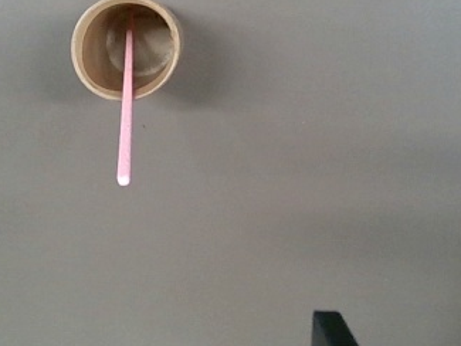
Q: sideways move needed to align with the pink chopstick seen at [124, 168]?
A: About 3.1 cm to the left.
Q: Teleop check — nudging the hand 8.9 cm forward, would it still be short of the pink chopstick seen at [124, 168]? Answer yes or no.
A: yes
